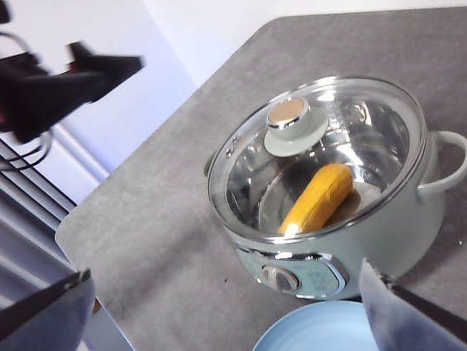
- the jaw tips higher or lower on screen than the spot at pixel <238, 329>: higher
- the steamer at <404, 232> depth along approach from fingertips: 21.8 cm
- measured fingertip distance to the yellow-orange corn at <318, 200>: 31.4 cm
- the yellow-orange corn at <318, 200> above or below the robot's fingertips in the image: above
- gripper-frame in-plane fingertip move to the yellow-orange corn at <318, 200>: 9.8 cm right, then 7.9 cm down
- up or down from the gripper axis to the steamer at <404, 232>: down
